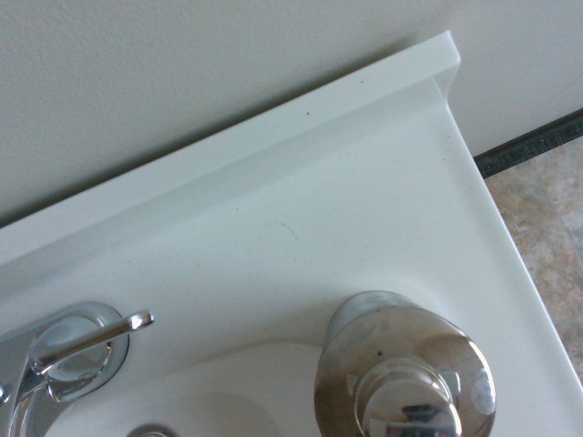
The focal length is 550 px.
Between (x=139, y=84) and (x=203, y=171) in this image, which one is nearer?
(x=139, y=84)

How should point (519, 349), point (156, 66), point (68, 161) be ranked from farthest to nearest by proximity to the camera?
1. point (519, 349)
2. point (68, 161)
3. point (156, 66)

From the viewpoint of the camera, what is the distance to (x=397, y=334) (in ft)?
0.730

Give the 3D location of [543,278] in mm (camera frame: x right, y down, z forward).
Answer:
(472, 122, 1050)

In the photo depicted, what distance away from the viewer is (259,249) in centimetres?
34.4

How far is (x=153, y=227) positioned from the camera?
341 mm

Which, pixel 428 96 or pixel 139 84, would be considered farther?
pixel 428 96

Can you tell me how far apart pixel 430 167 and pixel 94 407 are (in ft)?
0.834

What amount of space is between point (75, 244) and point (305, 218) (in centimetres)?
13.5

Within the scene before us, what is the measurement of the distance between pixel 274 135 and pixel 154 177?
0.068 m

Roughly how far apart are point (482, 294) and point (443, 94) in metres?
0.123

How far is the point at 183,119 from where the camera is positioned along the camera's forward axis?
27.8 centimetres

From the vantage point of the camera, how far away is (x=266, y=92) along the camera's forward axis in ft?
0.932

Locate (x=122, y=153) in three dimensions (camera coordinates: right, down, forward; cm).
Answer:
(-8.9, -3.1, 29.0)

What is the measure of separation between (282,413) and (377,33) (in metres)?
0.224

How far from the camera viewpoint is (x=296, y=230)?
13.52 inches

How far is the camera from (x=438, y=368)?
0.220 meters

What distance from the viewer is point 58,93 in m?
0.214

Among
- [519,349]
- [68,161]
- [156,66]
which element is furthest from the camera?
[519,349]

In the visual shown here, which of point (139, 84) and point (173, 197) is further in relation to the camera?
point (173, 197)

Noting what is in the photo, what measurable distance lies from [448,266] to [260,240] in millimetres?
116

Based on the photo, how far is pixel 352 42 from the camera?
10.57 inches

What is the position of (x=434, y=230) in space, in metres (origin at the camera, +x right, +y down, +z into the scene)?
(0.087, 0.011, 0.339)
